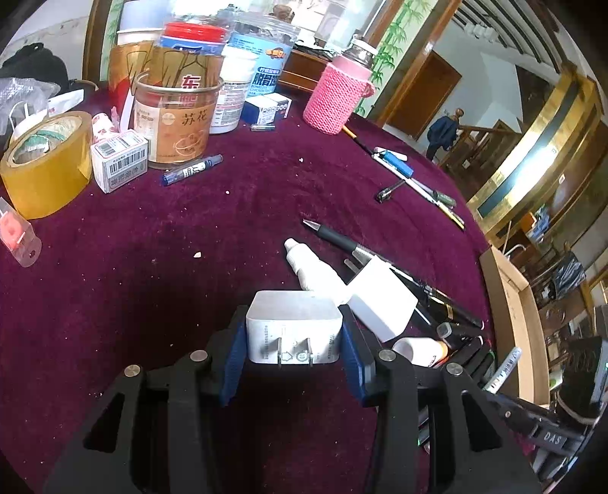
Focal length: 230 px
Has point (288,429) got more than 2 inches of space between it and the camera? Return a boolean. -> True
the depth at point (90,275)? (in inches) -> Approx. 4.4 inches.
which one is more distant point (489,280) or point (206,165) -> Point (489,280).
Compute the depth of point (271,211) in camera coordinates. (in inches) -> Approx. 8.1 inches.
